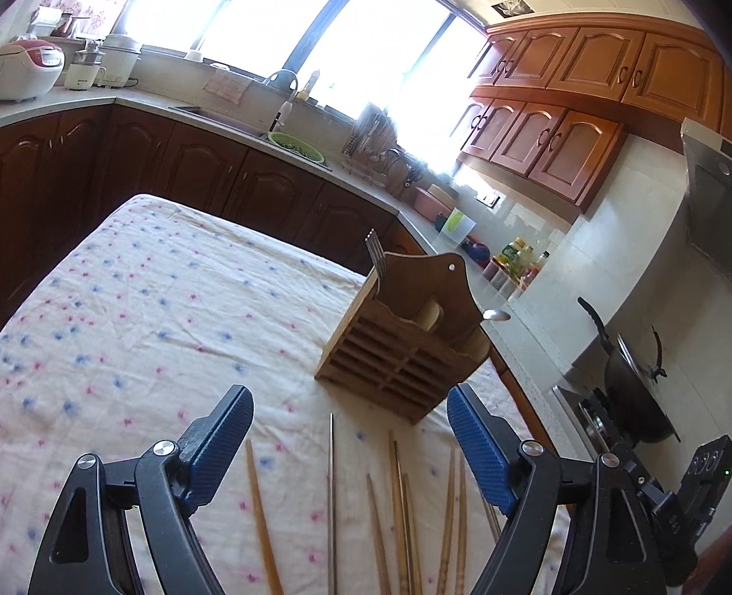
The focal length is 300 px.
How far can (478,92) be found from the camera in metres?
1.46

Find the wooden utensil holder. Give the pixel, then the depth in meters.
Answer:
[406,349], 0.295 meters

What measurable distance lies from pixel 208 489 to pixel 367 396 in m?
0.28

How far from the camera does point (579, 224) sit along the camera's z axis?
0.85 m

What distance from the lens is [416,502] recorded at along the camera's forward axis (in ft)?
0.81

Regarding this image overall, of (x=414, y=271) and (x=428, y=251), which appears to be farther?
(x=428, y=251)

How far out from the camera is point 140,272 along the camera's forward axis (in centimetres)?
27.8

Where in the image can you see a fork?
[375, 253]

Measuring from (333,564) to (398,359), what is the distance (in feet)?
0.67

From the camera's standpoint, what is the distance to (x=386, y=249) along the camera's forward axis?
1.32m

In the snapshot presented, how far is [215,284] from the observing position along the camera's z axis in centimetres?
34.3

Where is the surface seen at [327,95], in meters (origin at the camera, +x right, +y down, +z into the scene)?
(-0.209, -1.203, 1.493)

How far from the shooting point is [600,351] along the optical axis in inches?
28.08

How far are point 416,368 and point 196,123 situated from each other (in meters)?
1.22

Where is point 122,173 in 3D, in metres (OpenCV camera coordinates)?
(-1.048, -0.560, 0.914)

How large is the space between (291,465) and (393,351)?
5.80 inches

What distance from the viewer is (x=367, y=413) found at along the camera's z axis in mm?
317

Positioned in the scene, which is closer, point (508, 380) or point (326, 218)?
point (508, 380)

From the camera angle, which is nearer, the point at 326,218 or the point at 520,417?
the point at 520,417

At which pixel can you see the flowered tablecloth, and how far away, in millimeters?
(133, 300), 244 millimeters
